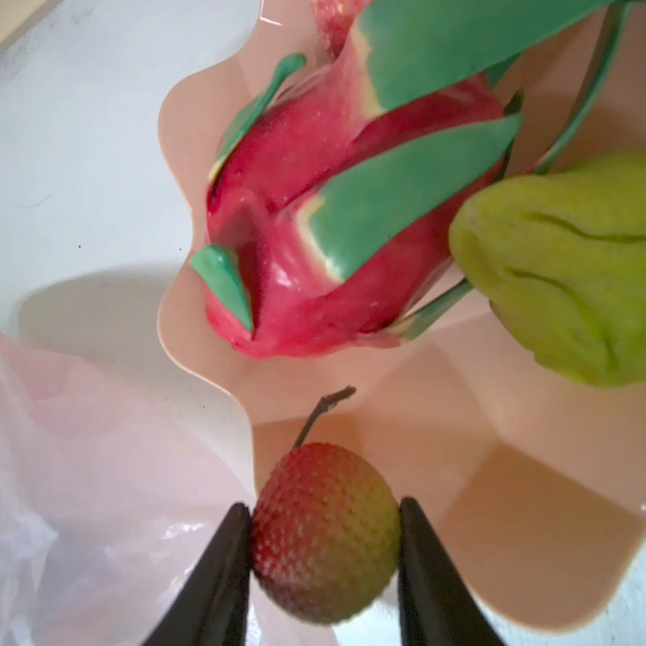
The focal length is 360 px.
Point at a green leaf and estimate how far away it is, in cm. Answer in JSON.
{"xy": [399, 184], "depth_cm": 9.2}
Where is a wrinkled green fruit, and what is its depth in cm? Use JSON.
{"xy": [600, 252], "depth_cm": 8.9}
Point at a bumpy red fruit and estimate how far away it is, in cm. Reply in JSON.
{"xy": [328, 523], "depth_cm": 7.7}
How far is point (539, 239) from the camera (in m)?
0.09
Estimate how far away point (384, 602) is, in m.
0.07
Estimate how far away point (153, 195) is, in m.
0.27
